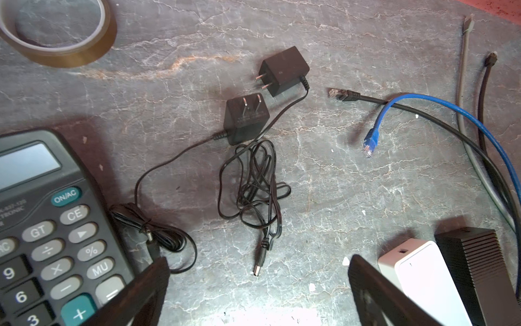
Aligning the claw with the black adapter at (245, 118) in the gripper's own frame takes 1 cm to the left and 5 cm up.
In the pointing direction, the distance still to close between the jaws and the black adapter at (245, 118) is 10 cm.
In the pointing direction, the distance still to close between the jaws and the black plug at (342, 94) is 19 cm.
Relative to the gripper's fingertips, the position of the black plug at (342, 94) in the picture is higher.
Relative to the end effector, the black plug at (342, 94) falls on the right.
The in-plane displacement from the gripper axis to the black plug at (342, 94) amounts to 12 cm to the right and 5 cm up.
